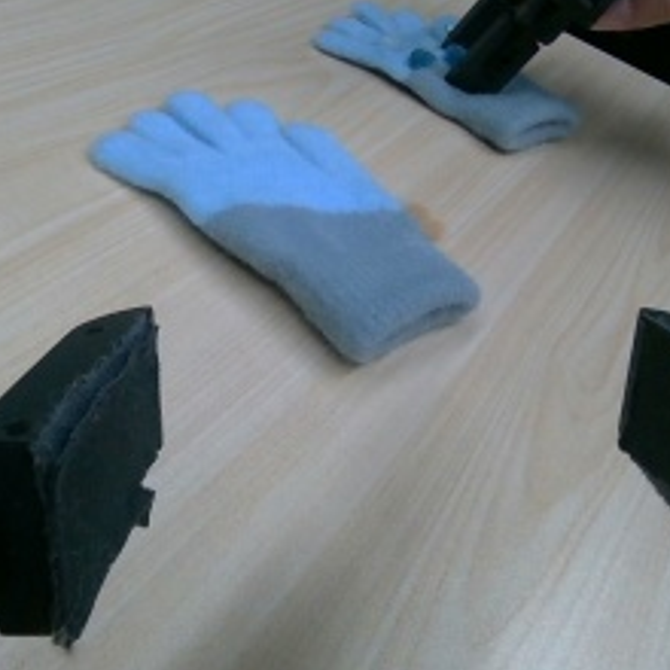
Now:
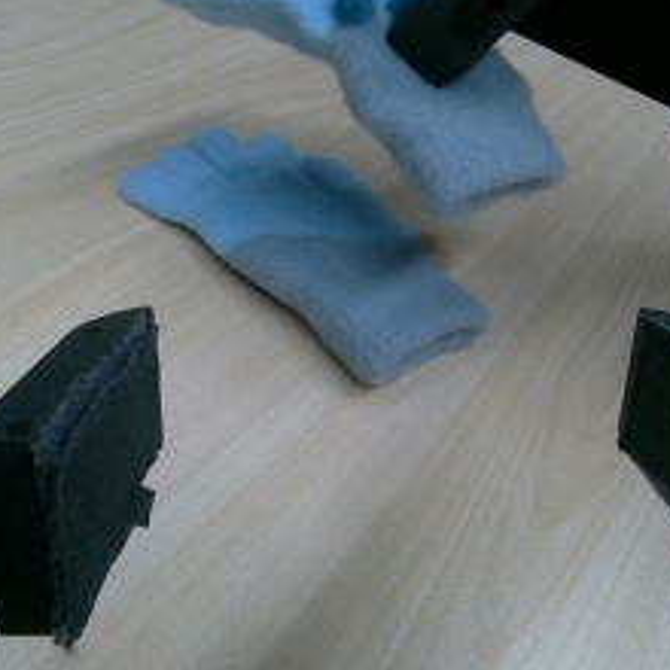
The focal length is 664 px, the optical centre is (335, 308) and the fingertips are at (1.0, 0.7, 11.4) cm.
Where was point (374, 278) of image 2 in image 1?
[360, 251]
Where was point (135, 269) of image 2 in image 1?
[107, 240]
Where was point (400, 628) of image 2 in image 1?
[386, 619]
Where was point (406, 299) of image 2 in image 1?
[394, 274]
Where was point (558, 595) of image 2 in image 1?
[550, 582]
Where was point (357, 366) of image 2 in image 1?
[342, 344]
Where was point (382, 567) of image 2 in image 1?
[367, 555]
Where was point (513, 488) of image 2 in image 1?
[503, 471]
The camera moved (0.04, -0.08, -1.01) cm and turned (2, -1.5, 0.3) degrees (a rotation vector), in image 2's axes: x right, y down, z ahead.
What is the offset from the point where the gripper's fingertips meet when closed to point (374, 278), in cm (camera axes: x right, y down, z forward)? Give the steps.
In image 1: (360, 251)
Lens distortion: small
Without the rotation = (360, 251) rotated by (-2, 1.5, -0.3) degrees = (377, 274)
Shift in y = 274 - 278 = -4 px, too small to triangulate
Depth ≈ 21.1 cm
Right of the camera = (x - centre x) × depth / focal length = (374 - 335) × 21.1 / 664 = 1.2 cm
Down from the camera = (y - centre y) × depth / focal length = (278 - 308) × 21.1 / 664 = -1.0 cm
Offset = (right, down, depth) - fingertips = (1.2, -1.0, 21.1) - (1.0, 0.7, 11.4) = (0.2, -1.7, 9.7) cm
Is that point where the fingertips would close? no
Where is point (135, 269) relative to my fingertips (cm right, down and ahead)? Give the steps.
In image 1: (107, 240)
Lens distortion: small
Without the rotation = (107, 240) rotated by (-2, 1.5, -0.3) degrees = (127, 265)
Shift in x = 127 - 135 = -8 px, too small to triangulate
Depth ≈ 21.2 cm
Right of the camera = (x - centre x) × depth / focal length = (135 - 335) × 21.2 / 664 = -6.4 cm
Down from the camera = (y - centre y) × depth / focal length = (269 - 308) × 21.2 / 664 = -1.2 cm
Offset = (right, down, depth) - fingertips = (-6.4, -1.2, 21.2) - (1.0, 0.7, 11.4) = (-7.4, -1.9, 9.8) cm
Is that point where the fingertips would close? no
